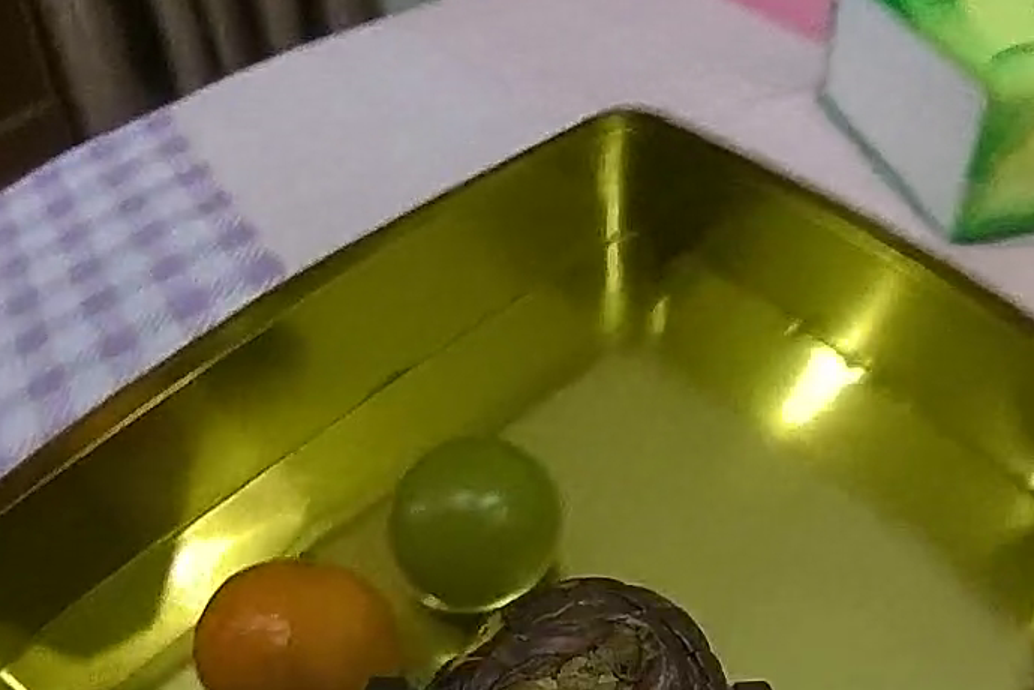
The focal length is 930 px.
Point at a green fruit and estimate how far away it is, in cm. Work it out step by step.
Location: (472, 527)
Edges: (475, 438), (475, 611)
Apparent span = 611 − 438 = 173 px
Real span ≈ 3.5 cm
Distance from the camera = focal length × real span / apparent span = 930 × 3.5 / 173 = 18.8 cm
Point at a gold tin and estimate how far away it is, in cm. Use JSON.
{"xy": [898, 500], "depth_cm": 21.6}
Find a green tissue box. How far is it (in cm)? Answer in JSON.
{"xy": [1022, 101], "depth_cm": 23.7}
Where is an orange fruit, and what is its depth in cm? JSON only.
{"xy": [289, 642], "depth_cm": 16.4}
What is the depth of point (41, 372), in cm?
26.3
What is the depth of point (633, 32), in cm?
37.5
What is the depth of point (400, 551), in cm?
19.2
